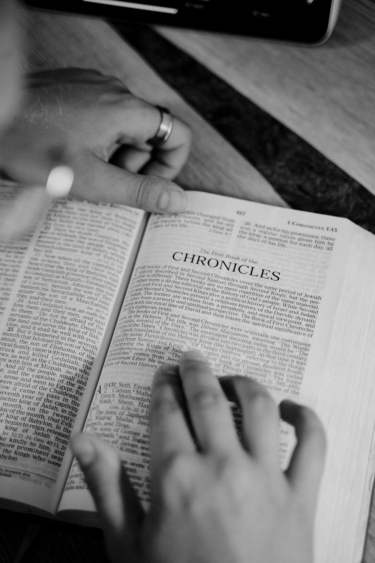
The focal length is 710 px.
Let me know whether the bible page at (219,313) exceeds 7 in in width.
no
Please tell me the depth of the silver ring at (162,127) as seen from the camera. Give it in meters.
~0.400 m
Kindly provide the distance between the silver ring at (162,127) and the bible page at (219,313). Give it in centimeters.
~11.4 cm
